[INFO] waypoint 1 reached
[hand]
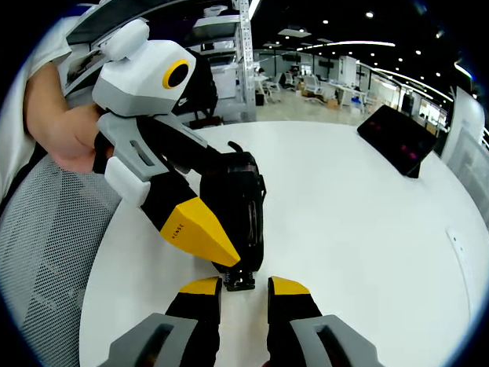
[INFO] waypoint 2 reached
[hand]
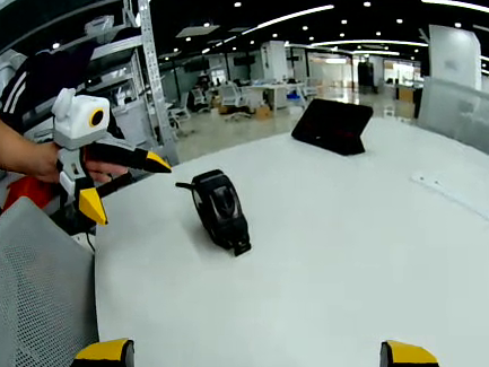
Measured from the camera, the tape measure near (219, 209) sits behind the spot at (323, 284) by 6 cm.
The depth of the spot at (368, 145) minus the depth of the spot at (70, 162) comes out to 34 cm.
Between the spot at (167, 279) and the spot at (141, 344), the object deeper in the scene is the spot at (167, 279).
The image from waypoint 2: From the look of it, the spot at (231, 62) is 552 cm from the camera.
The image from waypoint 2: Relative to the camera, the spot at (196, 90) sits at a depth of 534 cm.
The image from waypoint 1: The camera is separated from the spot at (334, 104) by 325 cm.
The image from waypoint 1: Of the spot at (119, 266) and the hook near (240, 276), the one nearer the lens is the hook near (240, 276).
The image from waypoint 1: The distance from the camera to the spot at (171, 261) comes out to 15 cm.
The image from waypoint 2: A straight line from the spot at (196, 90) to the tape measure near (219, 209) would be 566 cm long.
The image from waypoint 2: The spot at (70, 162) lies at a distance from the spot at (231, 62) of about 610 cm.
